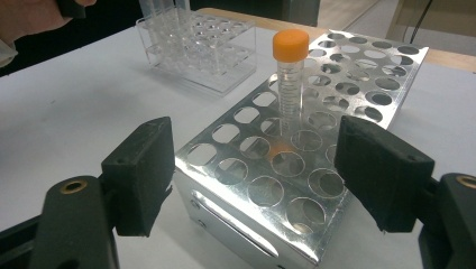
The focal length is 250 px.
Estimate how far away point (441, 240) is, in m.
0.065
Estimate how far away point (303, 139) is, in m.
0.158
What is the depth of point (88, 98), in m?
0.344
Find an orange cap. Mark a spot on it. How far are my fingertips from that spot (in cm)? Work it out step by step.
Where the fingertips would meet: at (257, 148), depth ~ 11.2 cm
Orange cap: at (290, 39), depth ~ 13.7 cm
Ahead = object depth - fingertip depth = 13.7 - 11.2 = 2.5 cm
Right of the fingertips ~ 2.1 cm
Down from the fingertips ~ -6.0 cm
Distance = sqrt(ahead**2 + right**2 + down**2) = sqrt(2.5**2 + 2.1**2 + (-6.0)**2) = 6.8 cm
